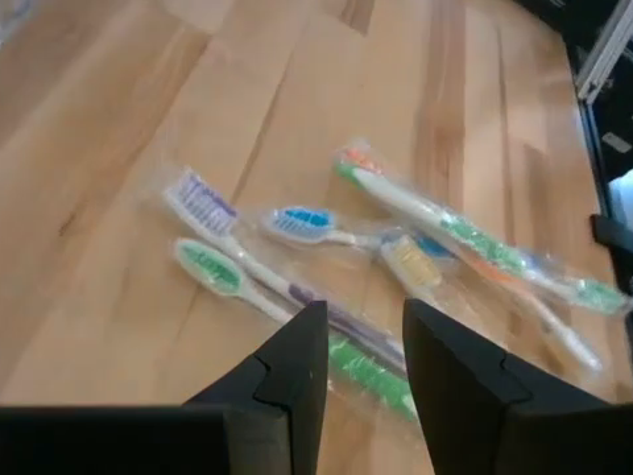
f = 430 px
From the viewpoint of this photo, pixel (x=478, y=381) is 6.4 centimeters away.
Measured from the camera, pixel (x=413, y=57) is 32.1 centimeters away.
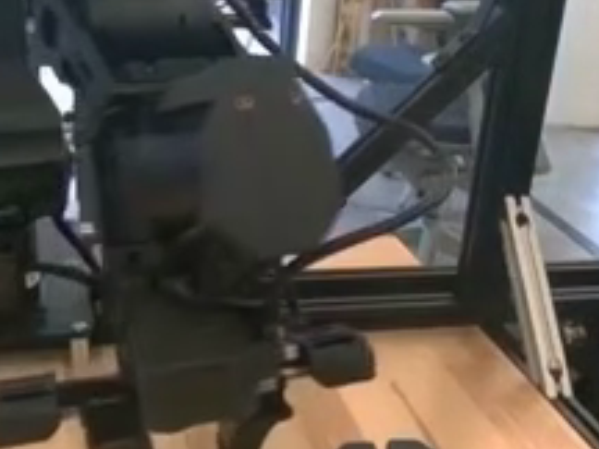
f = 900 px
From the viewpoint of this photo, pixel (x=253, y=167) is 33.7 centimeters away.
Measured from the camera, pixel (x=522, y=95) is 63.7 centimeters away.
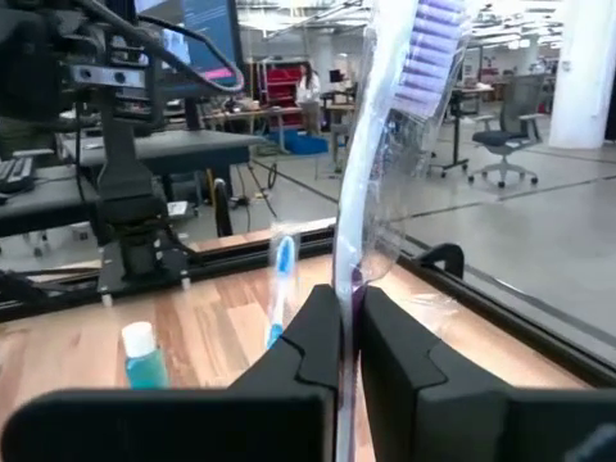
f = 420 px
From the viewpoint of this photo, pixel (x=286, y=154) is 634.6 centimeters away.
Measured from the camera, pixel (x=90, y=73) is 24.5 centimeters away.
